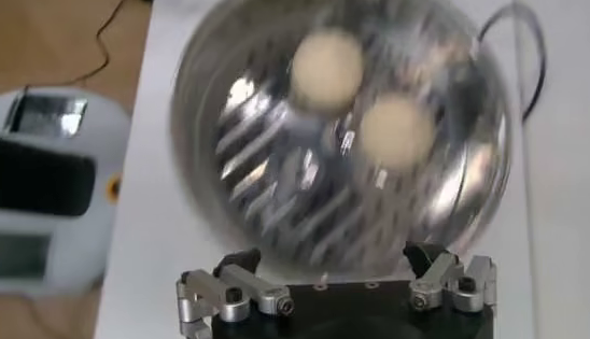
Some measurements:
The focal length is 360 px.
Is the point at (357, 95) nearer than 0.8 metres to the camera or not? yes
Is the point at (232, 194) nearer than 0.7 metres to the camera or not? yes
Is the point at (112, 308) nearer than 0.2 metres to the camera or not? no
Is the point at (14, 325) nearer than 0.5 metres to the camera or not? no
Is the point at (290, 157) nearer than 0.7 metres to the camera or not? yes
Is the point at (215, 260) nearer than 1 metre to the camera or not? yes
